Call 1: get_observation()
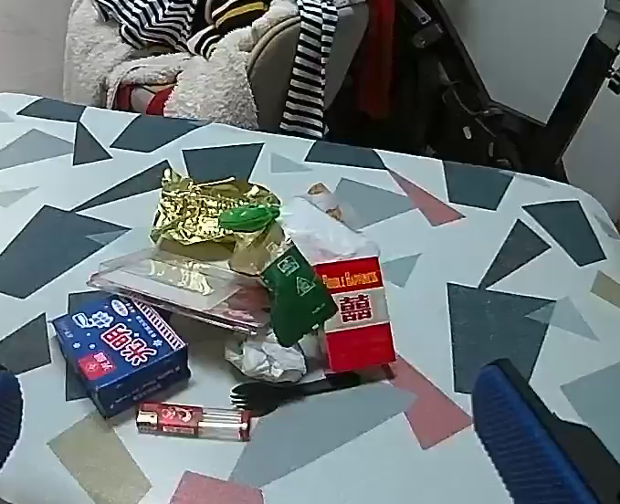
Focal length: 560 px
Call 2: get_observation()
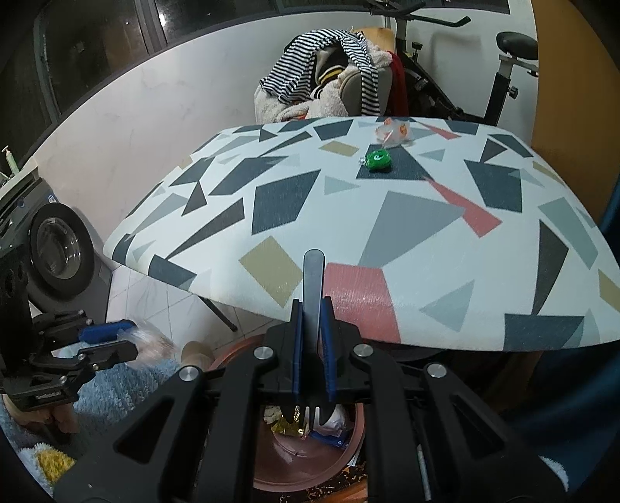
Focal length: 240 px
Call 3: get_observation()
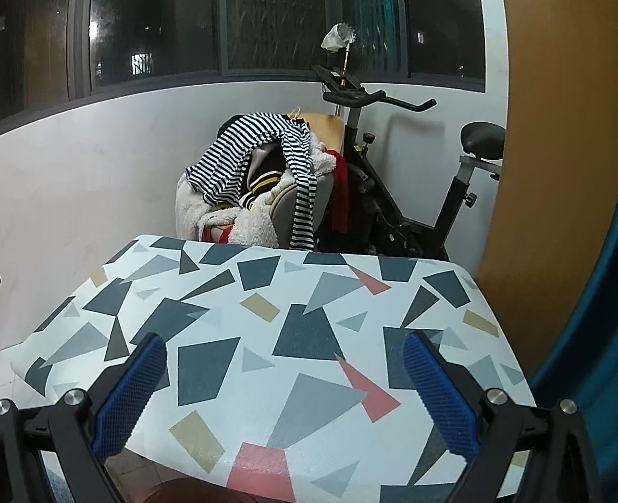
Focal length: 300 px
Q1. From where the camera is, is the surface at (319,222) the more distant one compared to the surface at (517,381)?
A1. Yes

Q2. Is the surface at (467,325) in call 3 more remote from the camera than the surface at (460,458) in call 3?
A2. Yes

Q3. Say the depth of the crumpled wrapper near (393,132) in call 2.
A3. Roughly 38.9 centimeters

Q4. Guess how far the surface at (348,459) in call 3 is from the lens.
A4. Roughly 30.0 centimeters

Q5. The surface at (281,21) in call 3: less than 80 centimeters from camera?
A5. No

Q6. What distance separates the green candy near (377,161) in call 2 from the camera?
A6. Roughly 33.8 centimeters

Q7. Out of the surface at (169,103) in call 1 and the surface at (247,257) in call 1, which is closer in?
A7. The surface at (247,257) in call 1

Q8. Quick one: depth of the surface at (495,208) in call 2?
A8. Roughly 24.1 centimeters

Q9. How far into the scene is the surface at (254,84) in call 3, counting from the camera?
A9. Roughly 128.6 centimeters

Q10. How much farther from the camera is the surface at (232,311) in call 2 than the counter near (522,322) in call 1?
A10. 30.5 centimeters

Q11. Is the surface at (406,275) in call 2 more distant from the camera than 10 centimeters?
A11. Yes

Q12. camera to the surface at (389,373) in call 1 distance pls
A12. Roughly 45.9 centimeters

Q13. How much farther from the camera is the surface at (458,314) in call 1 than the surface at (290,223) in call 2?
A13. 22.1 centimeters

